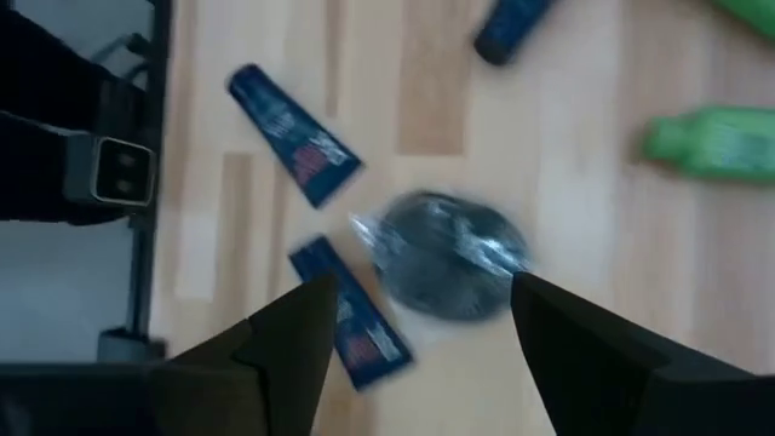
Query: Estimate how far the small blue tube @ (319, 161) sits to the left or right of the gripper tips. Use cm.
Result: left 5.9 cm
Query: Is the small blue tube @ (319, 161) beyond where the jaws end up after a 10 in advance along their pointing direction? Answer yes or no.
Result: no
